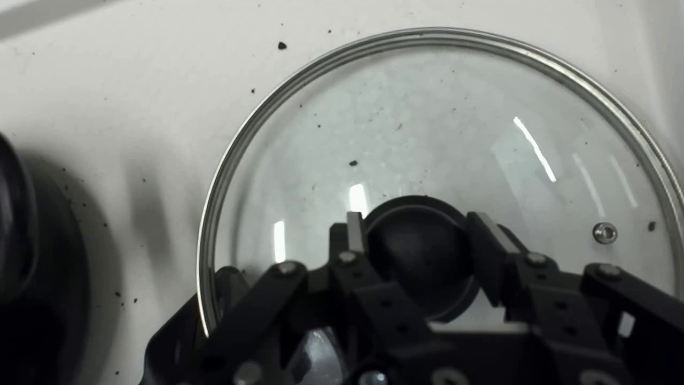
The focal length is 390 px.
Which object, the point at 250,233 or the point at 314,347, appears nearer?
the point at 314,347

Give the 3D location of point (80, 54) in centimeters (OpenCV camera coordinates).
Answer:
(-20.6, -11.0, 31.1)

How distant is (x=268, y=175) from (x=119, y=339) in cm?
16.2

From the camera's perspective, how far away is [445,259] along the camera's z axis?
16.8 cm

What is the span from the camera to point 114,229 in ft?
0.948

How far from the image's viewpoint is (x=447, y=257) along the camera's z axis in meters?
0.169

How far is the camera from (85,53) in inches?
12.18

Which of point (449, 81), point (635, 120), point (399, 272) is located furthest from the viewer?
point (449, 81)

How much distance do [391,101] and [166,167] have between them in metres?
0.166

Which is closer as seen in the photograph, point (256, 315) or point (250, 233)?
point (256, 315)

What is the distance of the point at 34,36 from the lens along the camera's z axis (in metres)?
0.326

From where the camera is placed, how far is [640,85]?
0.202m

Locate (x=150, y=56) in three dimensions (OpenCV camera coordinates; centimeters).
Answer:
(-14.2, -10.1, 29.2)

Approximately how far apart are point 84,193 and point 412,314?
11.71 inches

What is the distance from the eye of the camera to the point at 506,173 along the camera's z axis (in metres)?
0.217

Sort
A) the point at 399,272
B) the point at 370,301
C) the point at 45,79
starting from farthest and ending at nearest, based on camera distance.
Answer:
the point at 45,79 → the point at 399,272 → the point at 370,301

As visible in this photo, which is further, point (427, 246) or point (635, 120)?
point (635, 120)

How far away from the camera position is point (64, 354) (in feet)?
0.855

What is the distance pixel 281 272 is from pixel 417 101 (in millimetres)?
156

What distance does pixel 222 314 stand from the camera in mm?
212

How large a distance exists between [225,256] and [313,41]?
0.152 m

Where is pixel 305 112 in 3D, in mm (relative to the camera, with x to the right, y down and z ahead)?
(-23, -52, 253)

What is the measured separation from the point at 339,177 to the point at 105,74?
207 millimetres
